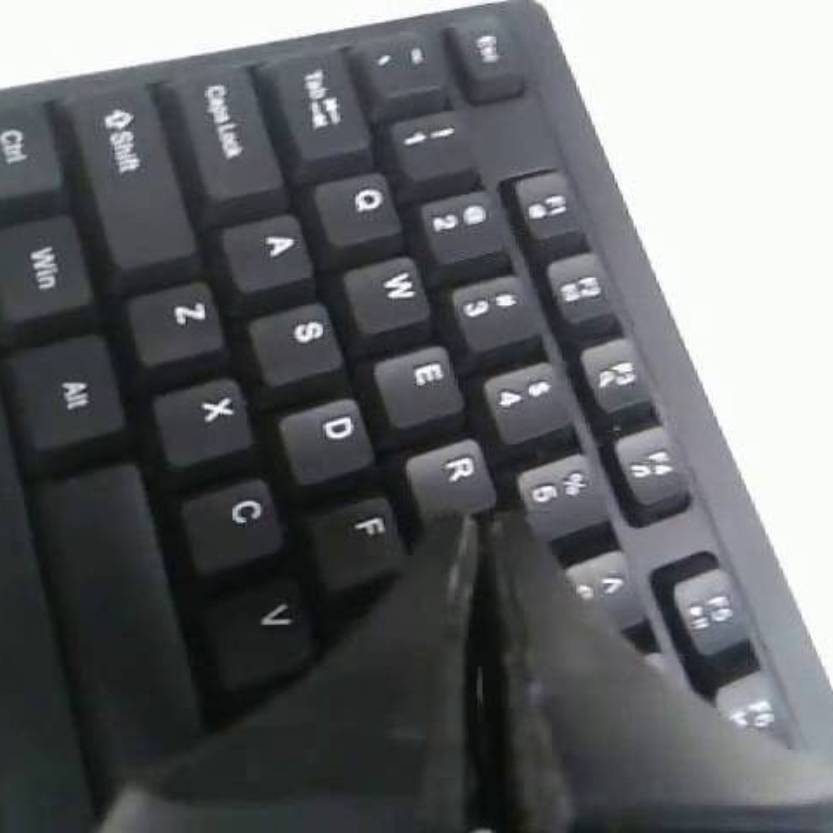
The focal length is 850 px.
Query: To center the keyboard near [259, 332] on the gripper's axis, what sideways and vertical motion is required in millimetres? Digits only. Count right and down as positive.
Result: (-39, -28)
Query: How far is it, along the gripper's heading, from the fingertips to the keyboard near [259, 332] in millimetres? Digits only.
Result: 47
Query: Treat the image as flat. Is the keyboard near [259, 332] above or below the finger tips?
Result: above
